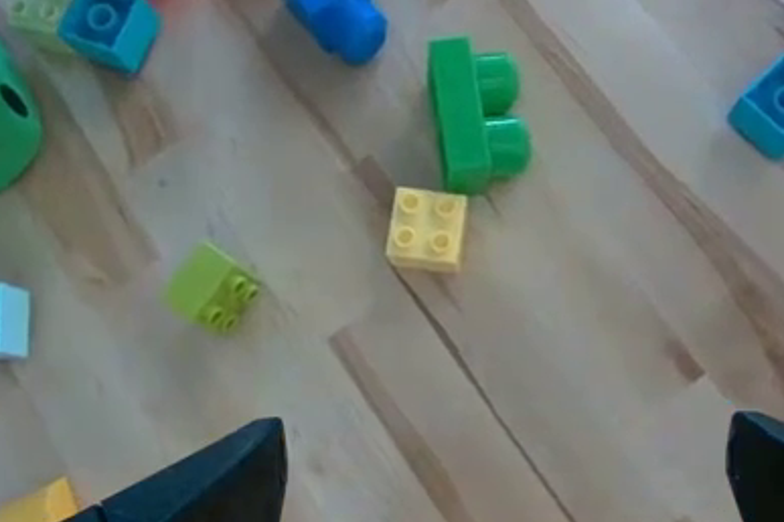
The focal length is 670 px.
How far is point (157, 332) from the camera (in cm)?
31.1
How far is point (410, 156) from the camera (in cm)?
31.8
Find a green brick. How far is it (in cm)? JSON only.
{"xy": [485, 140], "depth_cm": 28.5}
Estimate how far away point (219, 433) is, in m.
0.301
